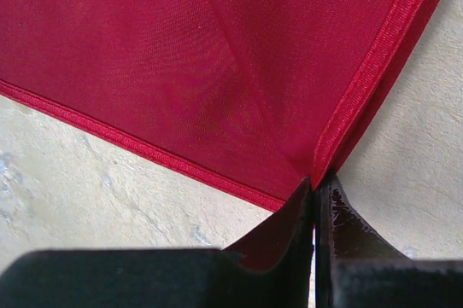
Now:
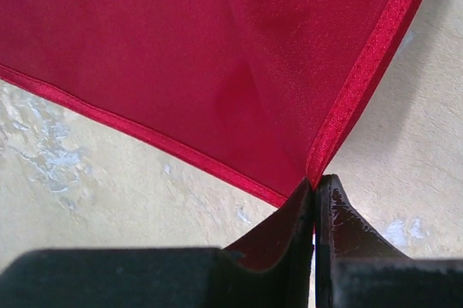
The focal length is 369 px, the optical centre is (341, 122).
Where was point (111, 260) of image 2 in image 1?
on the gripper
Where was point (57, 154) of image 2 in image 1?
out of view
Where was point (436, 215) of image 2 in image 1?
[433, 246]
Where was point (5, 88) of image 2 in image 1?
out of view
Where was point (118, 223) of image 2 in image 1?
[62, 238]
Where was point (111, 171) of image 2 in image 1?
[45, 181]
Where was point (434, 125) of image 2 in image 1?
[431, 137]
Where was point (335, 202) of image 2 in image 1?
on the gripper
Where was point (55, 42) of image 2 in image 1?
out of view
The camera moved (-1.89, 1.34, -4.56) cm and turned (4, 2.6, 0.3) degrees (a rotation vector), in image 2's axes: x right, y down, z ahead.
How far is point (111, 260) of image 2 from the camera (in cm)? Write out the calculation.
In image 1: it moves with the camera, so can't triangulate
Depth by eye ~ 3.4 cm
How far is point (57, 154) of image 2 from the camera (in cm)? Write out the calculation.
In image 1: out of view, so can't triangulate
Depth by eye ~ 22.0 cm
